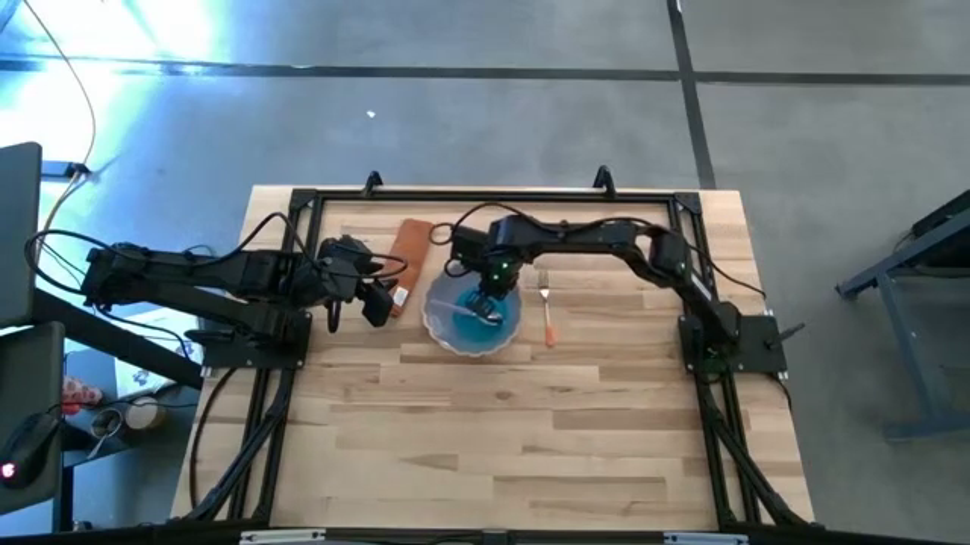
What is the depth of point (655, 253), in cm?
76.1
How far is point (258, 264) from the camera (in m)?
0.701
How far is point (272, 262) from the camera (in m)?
0.710
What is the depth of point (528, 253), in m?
0.810
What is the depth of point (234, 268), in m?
0.699
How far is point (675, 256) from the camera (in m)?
0.746
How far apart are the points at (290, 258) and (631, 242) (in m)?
0.518
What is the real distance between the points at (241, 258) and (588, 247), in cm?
52.4
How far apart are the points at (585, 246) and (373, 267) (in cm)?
39.3
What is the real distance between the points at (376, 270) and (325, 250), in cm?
10.2
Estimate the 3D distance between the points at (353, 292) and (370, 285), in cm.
3.1
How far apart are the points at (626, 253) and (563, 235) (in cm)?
10.4
